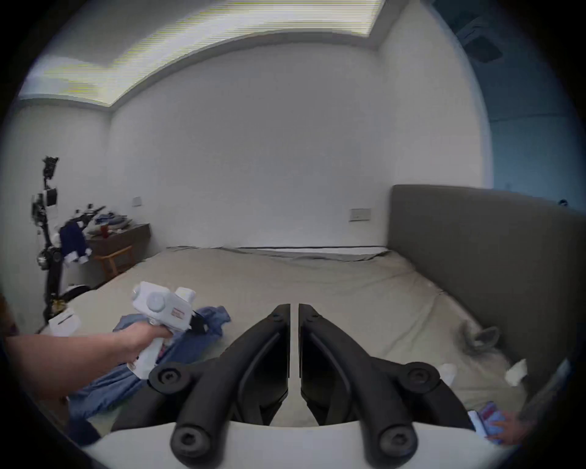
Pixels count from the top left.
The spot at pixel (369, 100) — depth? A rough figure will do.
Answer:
Looks like 103 centimetres.
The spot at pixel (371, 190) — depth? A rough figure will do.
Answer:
Looks like 123 centimetres.
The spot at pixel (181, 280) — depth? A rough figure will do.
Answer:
Looks like 84 centimetres.
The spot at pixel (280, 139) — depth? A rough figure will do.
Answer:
Looks like 117 centimetres.
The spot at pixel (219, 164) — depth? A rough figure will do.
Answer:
Looks like 123 centimetres.
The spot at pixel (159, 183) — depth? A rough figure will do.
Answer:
Looks like 128 centimetres.
